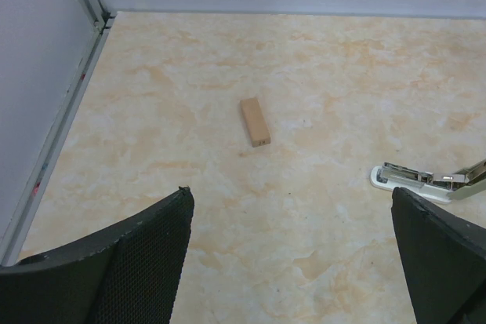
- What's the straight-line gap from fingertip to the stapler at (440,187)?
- It measures 0.319 m.
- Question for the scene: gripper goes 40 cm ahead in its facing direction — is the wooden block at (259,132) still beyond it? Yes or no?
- no
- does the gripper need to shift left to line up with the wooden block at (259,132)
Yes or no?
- yes
